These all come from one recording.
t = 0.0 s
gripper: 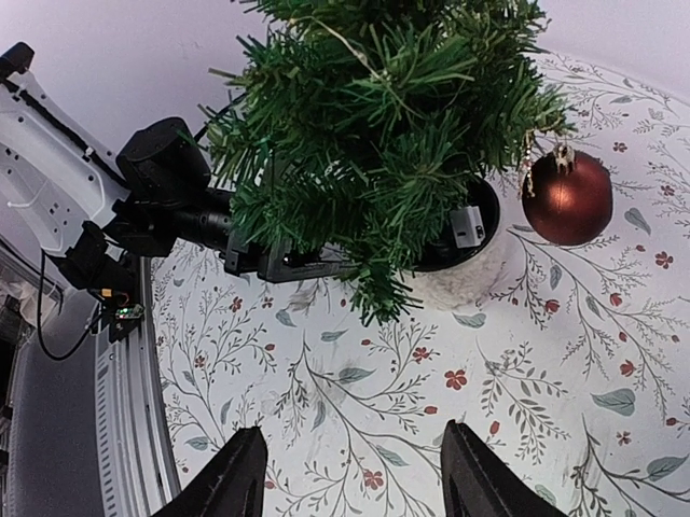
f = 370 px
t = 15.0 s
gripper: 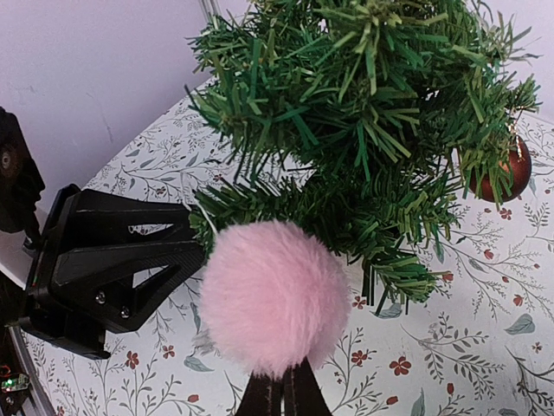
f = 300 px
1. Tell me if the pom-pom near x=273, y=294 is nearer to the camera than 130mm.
yes
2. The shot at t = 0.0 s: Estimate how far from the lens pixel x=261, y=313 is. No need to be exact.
The camera is 376mm from pixel x=261, y=313.
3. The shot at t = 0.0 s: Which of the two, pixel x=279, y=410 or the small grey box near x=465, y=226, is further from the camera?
Pixel x=279, y=410 lies farther out.
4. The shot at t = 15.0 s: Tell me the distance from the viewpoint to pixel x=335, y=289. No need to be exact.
The camera is 86mm from pixel x=335, y=289.
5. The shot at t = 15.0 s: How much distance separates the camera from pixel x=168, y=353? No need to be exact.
249mm, roughly.
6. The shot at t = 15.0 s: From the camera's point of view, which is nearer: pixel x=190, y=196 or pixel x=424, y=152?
Pixel x=424, y=152 is closest.
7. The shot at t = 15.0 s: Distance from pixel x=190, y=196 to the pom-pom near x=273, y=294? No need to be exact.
331mm
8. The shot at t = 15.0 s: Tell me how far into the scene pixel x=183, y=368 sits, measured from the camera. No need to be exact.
The depth is 237mm.
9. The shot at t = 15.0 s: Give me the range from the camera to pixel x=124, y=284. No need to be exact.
About 150mm from the camera.
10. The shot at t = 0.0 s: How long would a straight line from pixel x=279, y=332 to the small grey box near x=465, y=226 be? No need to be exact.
Looks like 211mm.
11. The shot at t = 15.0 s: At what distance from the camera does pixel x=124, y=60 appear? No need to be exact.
Somewhere near 501mm.
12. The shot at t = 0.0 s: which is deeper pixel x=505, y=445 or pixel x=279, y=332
Pixel x=279, y=332, by depth.
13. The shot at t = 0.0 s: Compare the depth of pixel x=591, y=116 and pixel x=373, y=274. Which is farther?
Pixel x=591, y=116 is deeper.
